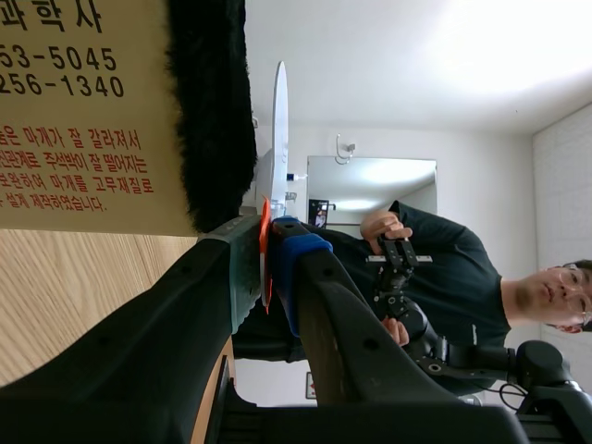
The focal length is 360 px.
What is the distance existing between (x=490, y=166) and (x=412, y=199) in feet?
1.989

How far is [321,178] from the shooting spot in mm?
2708

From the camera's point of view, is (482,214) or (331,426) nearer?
(331,426)

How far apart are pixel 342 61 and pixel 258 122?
881mm

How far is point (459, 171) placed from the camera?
248.4cm

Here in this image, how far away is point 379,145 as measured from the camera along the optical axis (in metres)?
2.545

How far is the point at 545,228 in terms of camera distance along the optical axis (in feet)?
7.523

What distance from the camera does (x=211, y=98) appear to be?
11.3 cm

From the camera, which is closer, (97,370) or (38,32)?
(97,370)

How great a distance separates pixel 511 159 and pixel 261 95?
1732 mm

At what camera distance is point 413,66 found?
5.810ft

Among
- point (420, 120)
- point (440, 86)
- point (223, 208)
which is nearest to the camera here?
point (223, 208)

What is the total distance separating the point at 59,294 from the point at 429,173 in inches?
104.11

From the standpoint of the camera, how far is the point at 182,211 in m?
0.136

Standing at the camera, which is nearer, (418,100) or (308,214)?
(418,100)

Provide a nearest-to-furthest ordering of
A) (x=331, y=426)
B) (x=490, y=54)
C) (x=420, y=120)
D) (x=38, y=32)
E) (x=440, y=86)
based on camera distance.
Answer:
1. (x=331, y=426)
2. (x=38, y=32)
3. (x=490, y=54)
4. (x=440, y=86)
5. (x=420, y=120)

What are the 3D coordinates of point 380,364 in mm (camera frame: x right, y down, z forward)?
(14, 25, 62)

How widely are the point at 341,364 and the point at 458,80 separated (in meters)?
2.112

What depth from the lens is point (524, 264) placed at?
2.405 m

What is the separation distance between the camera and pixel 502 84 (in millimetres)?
1867

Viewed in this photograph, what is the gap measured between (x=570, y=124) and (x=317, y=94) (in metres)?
1.514

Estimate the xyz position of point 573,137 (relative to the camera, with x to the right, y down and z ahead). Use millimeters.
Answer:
(1598, -485, 2095)

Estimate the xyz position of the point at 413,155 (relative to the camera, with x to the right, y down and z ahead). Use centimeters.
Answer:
(77.4, -44.6, 252.0)
